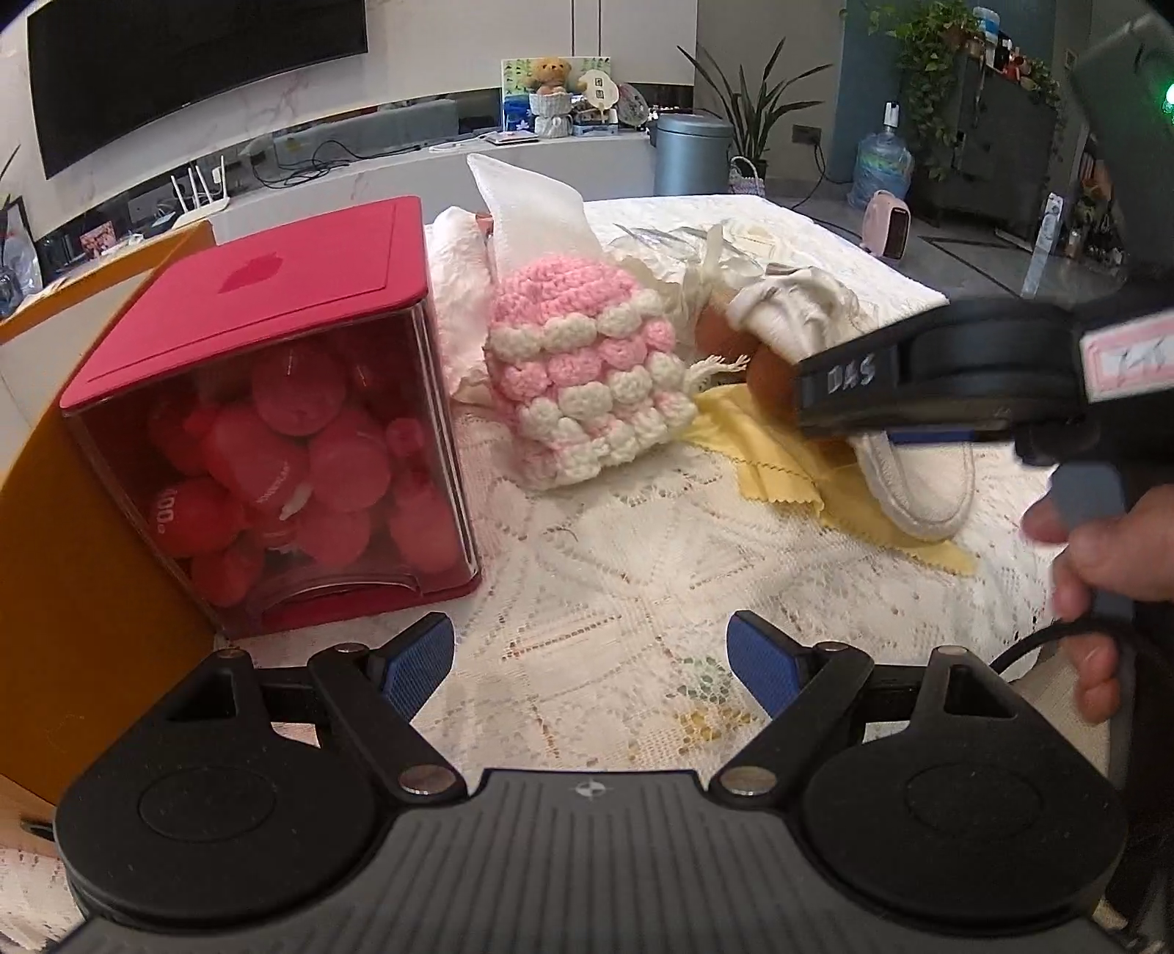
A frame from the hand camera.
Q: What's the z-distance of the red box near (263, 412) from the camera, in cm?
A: Looks like 13.1 cm.
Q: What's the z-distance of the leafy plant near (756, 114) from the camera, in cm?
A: Looks like 158.4 cm.
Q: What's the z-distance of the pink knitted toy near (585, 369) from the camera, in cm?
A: Looks like 21.6 cm.
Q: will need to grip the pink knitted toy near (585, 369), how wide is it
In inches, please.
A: Somewhere near 3.2 in.
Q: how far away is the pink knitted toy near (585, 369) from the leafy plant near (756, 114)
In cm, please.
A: approx 199.2 cm
